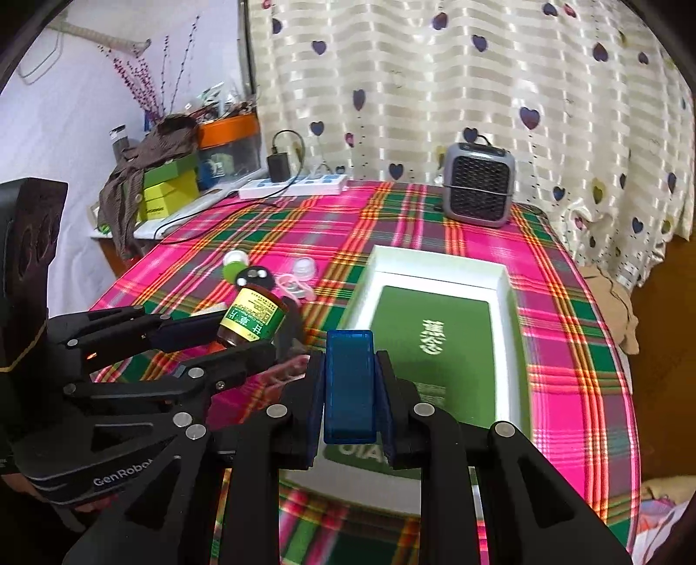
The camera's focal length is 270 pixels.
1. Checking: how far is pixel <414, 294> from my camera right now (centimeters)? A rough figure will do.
About 27 centimeters from the camera.
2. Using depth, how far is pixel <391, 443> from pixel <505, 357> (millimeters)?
I'd say 185 millimeters.
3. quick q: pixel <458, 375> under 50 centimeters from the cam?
yep
